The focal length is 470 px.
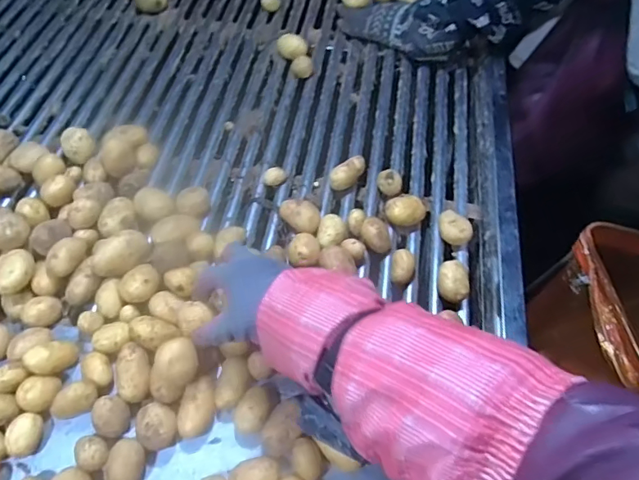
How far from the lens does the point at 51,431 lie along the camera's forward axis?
46.5 cm

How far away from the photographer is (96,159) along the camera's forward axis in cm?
64.0

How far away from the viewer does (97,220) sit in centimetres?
56.4

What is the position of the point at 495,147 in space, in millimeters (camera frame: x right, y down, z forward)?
(234, -124, 652)

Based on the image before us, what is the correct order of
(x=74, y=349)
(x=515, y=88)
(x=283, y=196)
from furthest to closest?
(x=515, y=88) > (x=283, y=196) > (x=74, y=349)

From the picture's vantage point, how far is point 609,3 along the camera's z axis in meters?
0.693

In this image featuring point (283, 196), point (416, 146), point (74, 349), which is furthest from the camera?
point (416, 146)

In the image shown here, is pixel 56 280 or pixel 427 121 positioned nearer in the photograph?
pixel 56 280

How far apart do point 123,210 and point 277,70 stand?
376 millimetres

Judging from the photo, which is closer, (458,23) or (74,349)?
(74,349)

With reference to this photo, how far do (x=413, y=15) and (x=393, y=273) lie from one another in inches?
17.50

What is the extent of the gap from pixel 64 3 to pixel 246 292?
768 mm

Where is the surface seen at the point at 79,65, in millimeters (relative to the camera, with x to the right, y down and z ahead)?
(-411, -300, 772)

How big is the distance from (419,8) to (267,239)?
0.451m

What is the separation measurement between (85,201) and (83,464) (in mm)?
289

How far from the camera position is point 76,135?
0.630 metres

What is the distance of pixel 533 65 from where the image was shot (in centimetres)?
77.0

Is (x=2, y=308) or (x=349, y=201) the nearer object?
(x=2, y=308)

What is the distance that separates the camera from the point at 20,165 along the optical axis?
614 millimetres

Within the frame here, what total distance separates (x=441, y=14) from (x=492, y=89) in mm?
144

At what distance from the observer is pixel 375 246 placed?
595 mm

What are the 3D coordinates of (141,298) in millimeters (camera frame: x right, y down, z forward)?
(-202, 67, 518)

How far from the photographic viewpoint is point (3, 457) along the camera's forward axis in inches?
16.95
